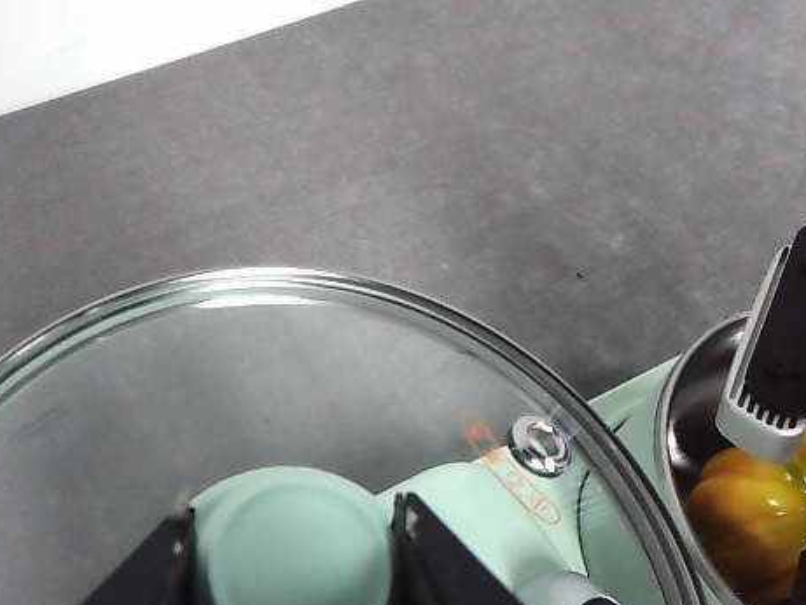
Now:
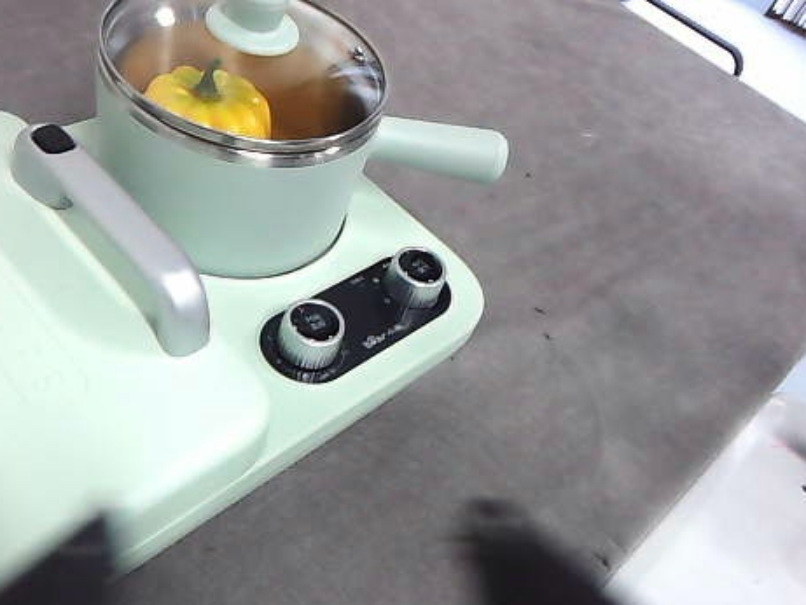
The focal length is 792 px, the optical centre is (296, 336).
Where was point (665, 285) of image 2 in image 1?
out of view
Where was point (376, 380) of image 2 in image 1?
out of view
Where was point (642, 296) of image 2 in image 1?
out of view
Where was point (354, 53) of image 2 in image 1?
out of view
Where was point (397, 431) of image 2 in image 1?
out of view
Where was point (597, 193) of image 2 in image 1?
out of view
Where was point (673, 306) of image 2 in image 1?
out of view
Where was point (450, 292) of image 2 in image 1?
out of view
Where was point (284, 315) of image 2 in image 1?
out of view
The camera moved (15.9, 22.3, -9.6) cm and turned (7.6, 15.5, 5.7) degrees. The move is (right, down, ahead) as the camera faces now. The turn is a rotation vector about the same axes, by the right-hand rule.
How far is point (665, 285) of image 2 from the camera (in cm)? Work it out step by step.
In image 1: out of view, so can't triangulate
Depth by eye ~ 61.1 cm
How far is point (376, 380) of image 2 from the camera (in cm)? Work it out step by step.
In image 1: out of view, so can't triangulate
Depth by eye ~ 41.6 cm
